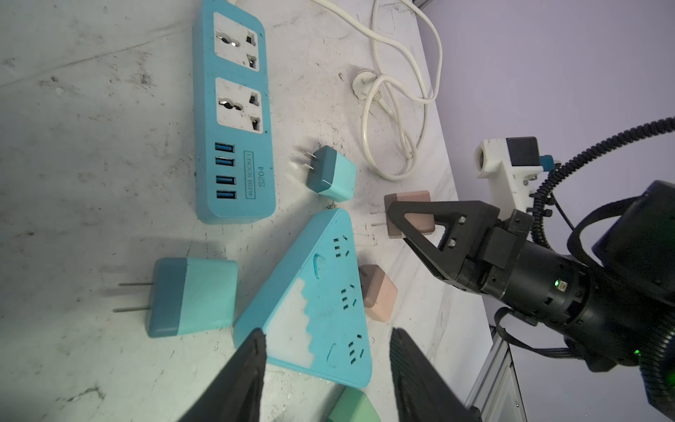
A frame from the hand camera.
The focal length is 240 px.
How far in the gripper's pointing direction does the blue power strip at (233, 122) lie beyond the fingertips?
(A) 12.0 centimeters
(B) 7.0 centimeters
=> A
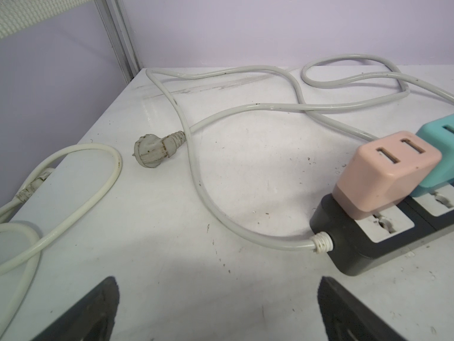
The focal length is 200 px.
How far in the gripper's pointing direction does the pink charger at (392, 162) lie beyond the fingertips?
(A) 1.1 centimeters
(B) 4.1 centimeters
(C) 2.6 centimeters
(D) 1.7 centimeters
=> B
